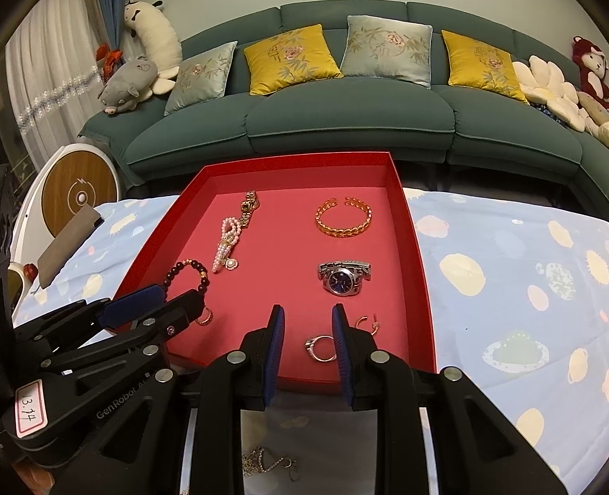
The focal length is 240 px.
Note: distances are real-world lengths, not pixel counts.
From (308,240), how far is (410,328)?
0.129 metres

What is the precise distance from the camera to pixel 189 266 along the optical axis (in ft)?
0.781

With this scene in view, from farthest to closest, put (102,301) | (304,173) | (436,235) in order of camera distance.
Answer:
(304,173)
(436,235)
(102,301)

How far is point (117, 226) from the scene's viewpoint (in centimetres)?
33.2

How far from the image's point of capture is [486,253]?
191mm

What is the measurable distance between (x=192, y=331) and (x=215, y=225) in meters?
0.136

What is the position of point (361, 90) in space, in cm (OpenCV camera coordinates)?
(19.8, -54.4, 70.2)

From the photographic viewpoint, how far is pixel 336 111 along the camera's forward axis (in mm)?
665

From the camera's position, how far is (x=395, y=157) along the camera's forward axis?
741 mm

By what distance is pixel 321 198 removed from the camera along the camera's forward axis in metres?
0.285

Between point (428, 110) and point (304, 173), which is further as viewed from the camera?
point (428, 110)

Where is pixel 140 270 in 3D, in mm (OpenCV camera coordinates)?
(-155, 22, 191)

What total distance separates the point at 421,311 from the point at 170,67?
180.2 centimetres

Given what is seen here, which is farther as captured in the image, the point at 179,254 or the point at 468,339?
the point at 179,254

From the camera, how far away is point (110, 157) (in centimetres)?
88.6

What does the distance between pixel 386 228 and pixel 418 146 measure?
0.607 m

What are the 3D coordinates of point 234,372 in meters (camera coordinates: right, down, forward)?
(-0.023, 0.041, 0.071)

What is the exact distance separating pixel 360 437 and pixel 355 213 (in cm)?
21.1

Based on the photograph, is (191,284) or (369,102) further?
(369,102)

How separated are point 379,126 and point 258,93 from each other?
59.6 centimetres

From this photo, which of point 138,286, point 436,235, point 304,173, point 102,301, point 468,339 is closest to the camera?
point 102,301

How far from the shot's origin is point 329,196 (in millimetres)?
284

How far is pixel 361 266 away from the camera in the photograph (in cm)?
19.6
